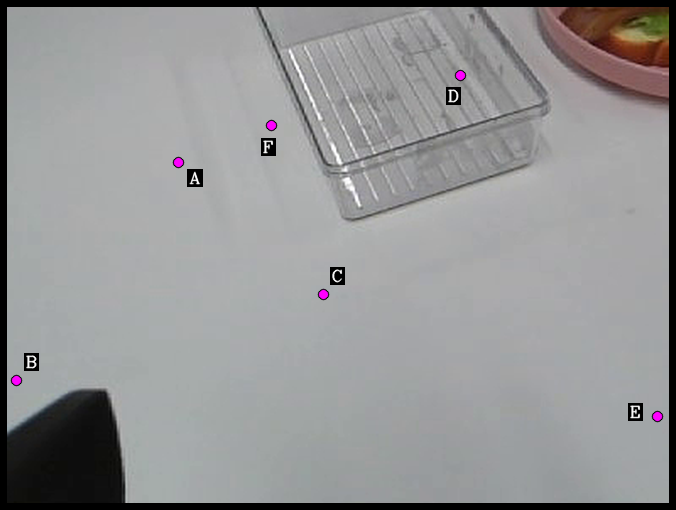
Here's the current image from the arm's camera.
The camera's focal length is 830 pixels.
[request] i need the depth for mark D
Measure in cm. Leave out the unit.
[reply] 54.5
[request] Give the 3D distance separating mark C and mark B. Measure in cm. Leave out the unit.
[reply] 15.6
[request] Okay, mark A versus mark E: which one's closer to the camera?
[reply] mark E
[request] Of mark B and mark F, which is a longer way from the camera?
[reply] mark F
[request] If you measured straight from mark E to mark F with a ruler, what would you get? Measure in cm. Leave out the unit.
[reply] 29.2
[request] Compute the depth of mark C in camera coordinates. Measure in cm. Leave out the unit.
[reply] 44.6
